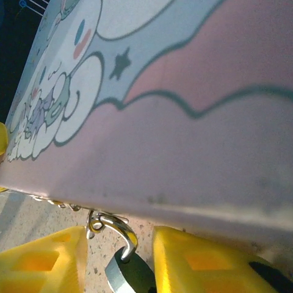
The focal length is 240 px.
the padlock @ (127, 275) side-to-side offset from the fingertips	3 millimetres right
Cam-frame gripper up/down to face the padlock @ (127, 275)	Down
